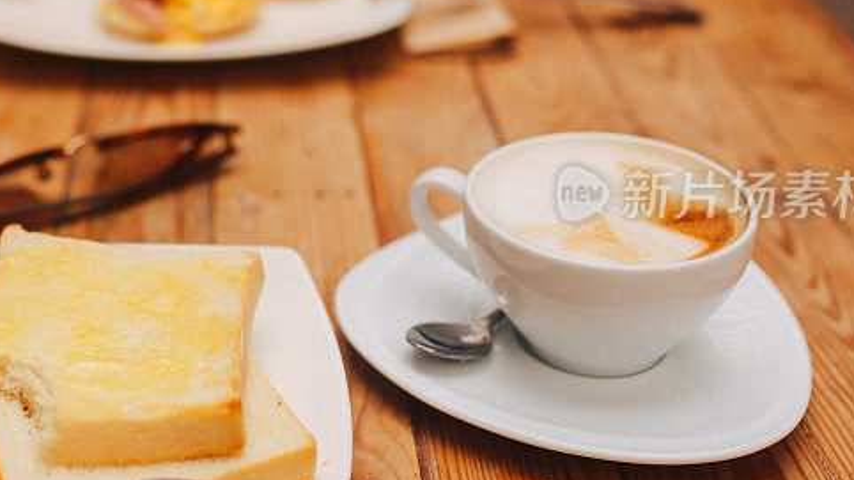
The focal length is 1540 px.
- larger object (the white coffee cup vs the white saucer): the white saucer
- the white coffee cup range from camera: 50.9 centimetres
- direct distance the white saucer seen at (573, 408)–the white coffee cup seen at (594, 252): 5.2 centimetres
